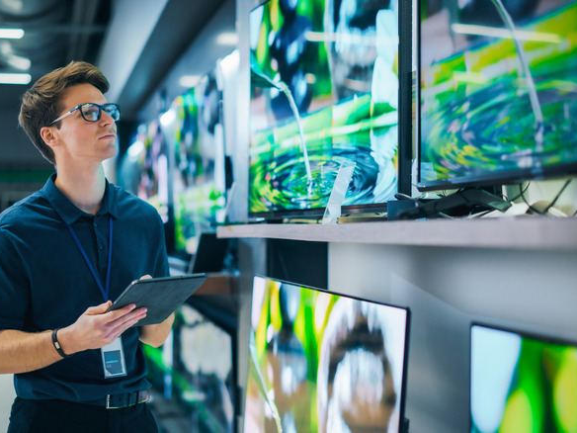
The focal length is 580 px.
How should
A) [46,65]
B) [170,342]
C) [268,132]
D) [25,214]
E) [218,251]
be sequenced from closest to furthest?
[25,214] → [268,132] → [218,251] → [170,342] → [46,65]

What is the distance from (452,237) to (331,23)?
912mm

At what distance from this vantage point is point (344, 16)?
58.3 inches

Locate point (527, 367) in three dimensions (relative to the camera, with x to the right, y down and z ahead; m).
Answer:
(0.37, 0.23, 0.91)

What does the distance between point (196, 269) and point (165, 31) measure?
2130mm

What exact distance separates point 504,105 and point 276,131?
3.32ft

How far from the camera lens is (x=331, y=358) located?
1345mm

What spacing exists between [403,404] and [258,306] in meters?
0.78

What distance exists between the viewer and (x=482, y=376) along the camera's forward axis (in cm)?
98

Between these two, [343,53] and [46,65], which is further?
[46,65]

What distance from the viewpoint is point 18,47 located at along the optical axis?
750cm

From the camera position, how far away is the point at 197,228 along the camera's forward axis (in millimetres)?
3558

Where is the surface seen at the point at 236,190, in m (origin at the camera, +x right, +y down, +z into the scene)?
(-0.25, -0.12, 2.74)

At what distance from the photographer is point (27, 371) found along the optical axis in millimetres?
1546

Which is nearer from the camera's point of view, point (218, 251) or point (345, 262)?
point (345, 262)

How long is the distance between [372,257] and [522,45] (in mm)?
831

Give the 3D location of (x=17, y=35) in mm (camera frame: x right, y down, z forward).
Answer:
(-2895, -1935, 6149)

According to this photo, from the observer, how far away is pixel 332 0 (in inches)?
60.2

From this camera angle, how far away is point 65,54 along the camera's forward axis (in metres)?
8.78

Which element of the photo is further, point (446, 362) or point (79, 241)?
point (79, 241)

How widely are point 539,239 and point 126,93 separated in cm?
660

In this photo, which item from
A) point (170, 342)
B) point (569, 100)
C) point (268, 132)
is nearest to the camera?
point (569, 100)

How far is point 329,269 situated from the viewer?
188 centimetres
